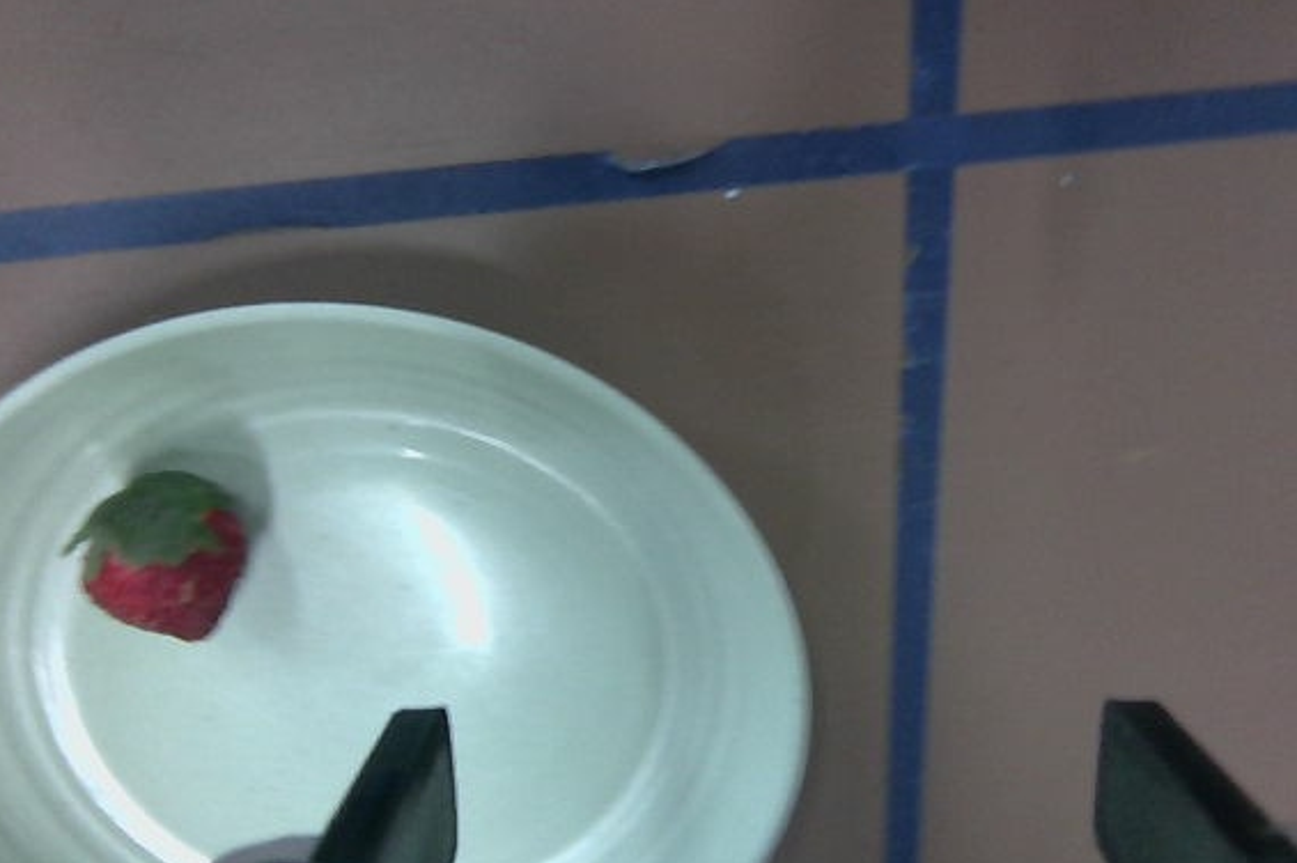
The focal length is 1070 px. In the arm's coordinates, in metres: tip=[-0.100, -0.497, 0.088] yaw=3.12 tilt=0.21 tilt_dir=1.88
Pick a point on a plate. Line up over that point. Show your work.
Plate: pixel (490, 545)
Where the gripper would land: (735, 528)
Error right in the picture ≈ -0.053 m
Error up in the picture ≈ -0.009 m
Picture right, in the arm's axes = (cos(yaw), sin(yaw)) = (cos(3.12), sin(3.12)) = (-1.000, 0.022)
Picture up, in the arm's axes = (-sin(yaw), cos(yaw)) = (-0.022, -1.000)
Move = error right * picture right + error up * picture up = -0.053 * (-1.000, 0.022) + (-0.009) * (-0.022, -1.000) = (0.053, 0.008) m
Goal = tip + move = (-0.100, -0.497) + (0.053, 0.008) = (-0.047, -0.489) m
Distance to move = sqrt(0.053^2 + 0.008^2) = 0.054 m
Lined up to begin with (within 0.02 m)? 0.054 >= 0.02, so no
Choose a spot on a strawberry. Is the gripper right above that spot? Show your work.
Strawberry: pixel (168, 545)
Where the gripper would land: (735, 528)
Error right in the picture ≈ -0.110 m
Error up in the picture ≈ 0.005 m
Picture right, in the arm's axes = (cos(yaw), sin(yaw)) = (cos(3.12), sin(3.12)) = (-1.000, 0.022)
Picture up, in the arm's axes = (-sin(yaw), cos(yaw)) = (-0.022, -1.000)
Move = error right * picture right + error up * picture up = -0.110 * (-1.000, 0.022) + 0.005 * (-0.022, -1.000) = (0.110, -0.007) m
Goal = tip + move = (-0.100, -0.497) + (0.110, -0.007) = (0.010, -0.504) m
Distance to move = sqrt(0.110^2 + (-0.007)^2) = 0.110 m
Lined up (within 0.02 m)? 0.110 >= 0.02, so no
